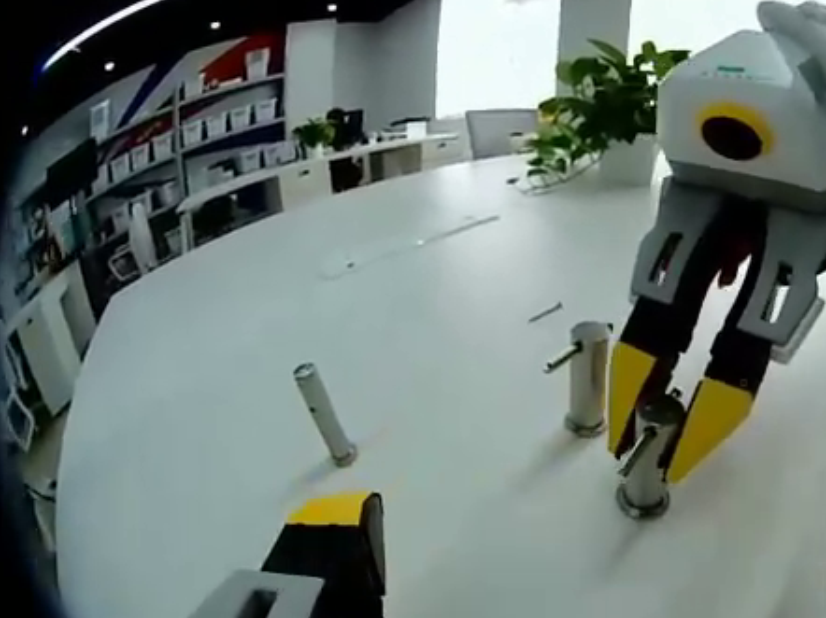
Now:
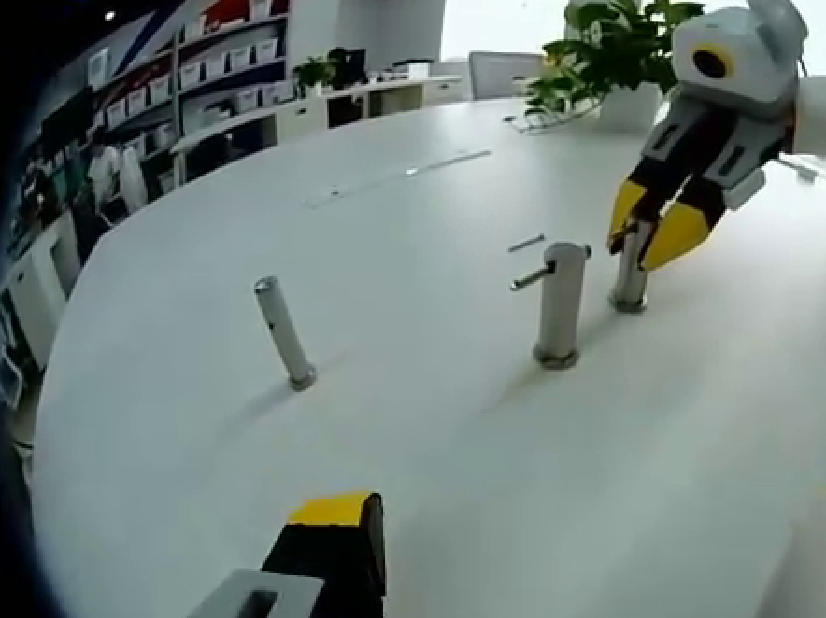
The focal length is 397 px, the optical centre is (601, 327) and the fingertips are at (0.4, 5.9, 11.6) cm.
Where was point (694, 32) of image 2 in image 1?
[703, 84]
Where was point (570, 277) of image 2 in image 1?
[596, 354]
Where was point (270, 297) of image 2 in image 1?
[310, 384]
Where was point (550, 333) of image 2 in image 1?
[580, 405]
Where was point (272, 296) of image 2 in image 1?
[313, 382]
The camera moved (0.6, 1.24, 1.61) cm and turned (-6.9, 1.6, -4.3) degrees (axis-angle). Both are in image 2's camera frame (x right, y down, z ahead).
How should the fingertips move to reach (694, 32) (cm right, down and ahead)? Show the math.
Same point in image 1: (703, 84)
Lens distortion: too large to triangulate
Depth ≈ 18.0 cm
Right of the camera ≈ 5.4 cm
Down from the camera ≈ -17.3 cm
Offset = (right, down, depth) - fingertips = (5.4, -17.3, 18.0) - (0.4, 5.9, 11.6) = (5.0, -23.2, 6.4) cm
Between the fingers? no
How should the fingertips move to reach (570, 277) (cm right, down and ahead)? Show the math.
Same point in image 1: (596, 354)
Lens distortion: small
With the camera's turn undone = (596, 354) rotated by (6.9, -1.6, 4.3) degrees = (585, 305)
Shift in y = 305 - 277 = 28 px
Pixels from centre = 305 - 327 = -22 px
Depth = (focal length × move down - pixels from centre × move ahead) / shift = (397 × 1.24 - (-22) × 1.61) / 28 = (492.28 - (-35.42)) / 28 = 527.7 / 28 = 18.8 cm
Right of the camera = (x - centre x) × depth / focal length = (570 - 601) × 18.8 / 397 = -1.5 cm
Down from the camera = (y - centre y) × depth / focal length = (277 - 327) × 18.8 / 397 = -2.4 cm
Offset = (right, down, depth) - fingertips = (-1.5, -2.4, 18.8) - (0.4, 5.9, 11.6) = (-1.9, -8.3, 7.2) cm
Between the fingers? no
